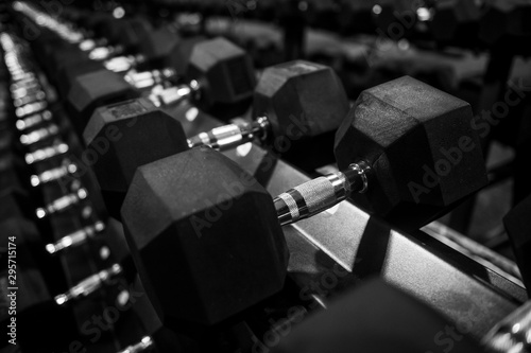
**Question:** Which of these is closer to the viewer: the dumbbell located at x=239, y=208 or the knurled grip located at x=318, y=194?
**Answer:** dumbbell

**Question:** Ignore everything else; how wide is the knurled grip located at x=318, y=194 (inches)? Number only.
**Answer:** 1.3

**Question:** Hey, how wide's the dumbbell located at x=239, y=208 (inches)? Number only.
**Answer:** 5.2

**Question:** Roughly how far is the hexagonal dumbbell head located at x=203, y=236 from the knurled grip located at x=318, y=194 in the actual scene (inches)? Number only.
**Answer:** 5.9

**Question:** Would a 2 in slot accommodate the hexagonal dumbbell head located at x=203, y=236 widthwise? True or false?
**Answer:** False.

